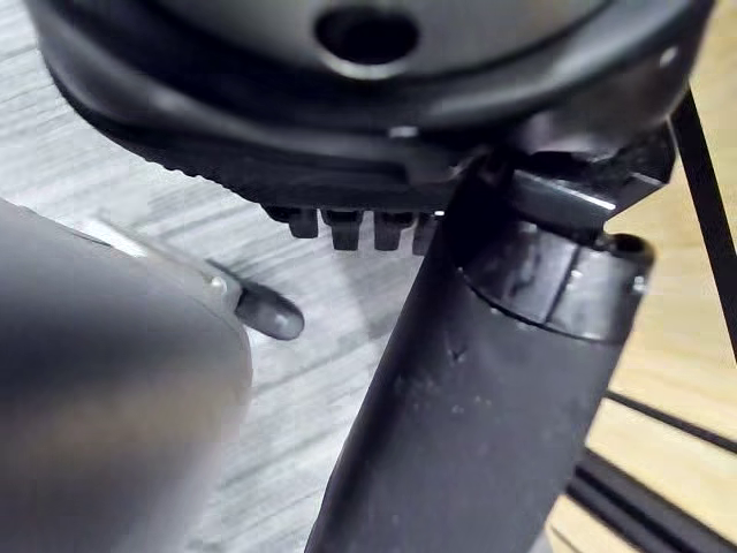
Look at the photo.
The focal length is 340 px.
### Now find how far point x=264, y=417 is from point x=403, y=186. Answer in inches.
25.1in

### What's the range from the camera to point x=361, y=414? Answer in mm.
Point x=361, y=414 sits about 69mm away.

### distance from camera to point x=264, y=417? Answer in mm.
Estimated at 612mm.

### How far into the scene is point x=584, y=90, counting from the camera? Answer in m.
0.040m, roughly.

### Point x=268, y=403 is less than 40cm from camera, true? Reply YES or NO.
NO

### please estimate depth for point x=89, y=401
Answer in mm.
Close to 96mm.

